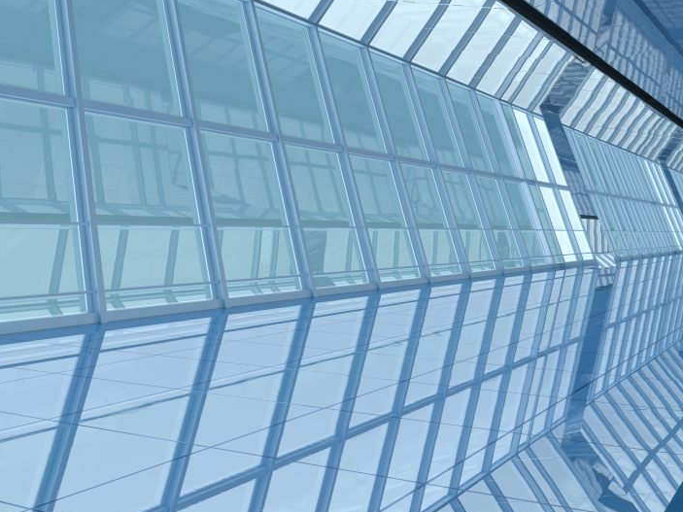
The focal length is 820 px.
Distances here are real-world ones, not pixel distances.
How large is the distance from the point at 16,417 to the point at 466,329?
4835 mm

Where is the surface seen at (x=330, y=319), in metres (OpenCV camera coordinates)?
(-0.11, 0.61, 9.35)

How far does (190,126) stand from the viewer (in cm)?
1081

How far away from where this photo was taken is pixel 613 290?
14.1 m

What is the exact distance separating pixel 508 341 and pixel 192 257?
3913 cm

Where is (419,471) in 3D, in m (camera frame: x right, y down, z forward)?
(0.30, 0.79, 3.67)

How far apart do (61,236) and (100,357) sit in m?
47.1

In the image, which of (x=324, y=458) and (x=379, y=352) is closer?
(x=324, y=458)

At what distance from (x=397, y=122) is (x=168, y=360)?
3324cm

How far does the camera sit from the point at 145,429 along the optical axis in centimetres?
432

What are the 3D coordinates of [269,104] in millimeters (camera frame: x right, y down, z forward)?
(-1106, -2230, 12609)

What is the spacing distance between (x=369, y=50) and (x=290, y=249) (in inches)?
980

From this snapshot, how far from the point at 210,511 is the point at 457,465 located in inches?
42.4

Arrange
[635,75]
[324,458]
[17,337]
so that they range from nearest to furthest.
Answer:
1. [324,458]
2. [17,337]
3. [635,75]

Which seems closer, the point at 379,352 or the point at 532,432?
the point at 532,432

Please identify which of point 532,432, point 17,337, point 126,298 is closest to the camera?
point 532,432

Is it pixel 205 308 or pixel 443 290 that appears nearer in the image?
pixel 205 308

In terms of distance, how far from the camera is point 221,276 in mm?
10548

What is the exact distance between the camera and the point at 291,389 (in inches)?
212

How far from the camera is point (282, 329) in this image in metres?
8.35

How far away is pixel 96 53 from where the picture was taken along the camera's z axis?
5075 centimetres

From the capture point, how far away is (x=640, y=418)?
15.4 ft

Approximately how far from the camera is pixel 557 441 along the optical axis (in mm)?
4178
